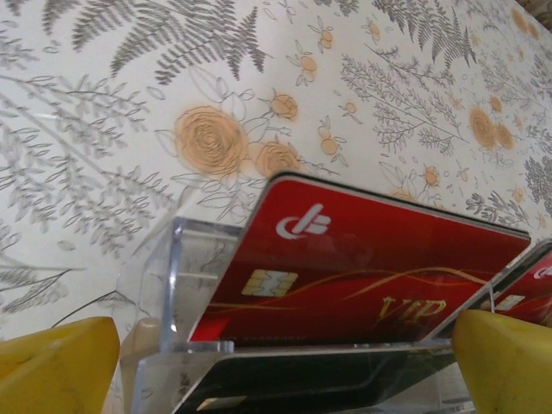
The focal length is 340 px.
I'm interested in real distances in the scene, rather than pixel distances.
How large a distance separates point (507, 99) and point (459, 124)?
0.127 metres

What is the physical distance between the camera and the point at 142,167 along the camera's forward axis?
0.157 m

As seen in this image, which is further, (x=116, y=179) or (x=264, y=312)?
(x=116, y=179)

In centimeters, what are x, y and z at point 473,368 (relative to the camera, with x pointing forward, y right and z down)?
(8.5, 5.0, 4.1)

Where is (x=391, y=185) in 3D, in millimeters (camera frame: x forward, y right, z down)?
(243, 81, -16)

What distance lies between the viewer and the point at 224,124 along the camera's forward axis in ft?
0.608

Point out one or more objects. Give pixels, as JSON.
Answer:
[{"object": "clear rack", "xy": [172, 285]}]

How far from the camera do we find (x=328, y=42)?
24.7 centimetres

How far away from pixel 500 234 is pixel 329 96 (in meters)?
0.174

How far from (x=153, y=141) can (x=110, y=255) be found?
2.28 inches

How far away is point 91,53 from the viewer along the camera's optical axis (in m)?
0.158

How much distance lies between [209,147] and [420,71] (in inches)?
8.98

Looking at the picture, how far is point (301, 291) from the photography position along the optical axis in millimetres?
77

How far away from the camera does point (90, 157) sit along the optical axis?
0.480 feet

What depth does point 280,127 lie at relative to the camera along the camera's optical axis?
20.4 cm

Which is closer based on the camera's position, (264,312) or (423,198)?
(264,312)

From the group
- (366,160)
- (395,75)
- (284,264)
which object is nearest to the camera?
(284,264)

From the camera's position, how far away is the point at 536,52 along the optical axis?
477 mm
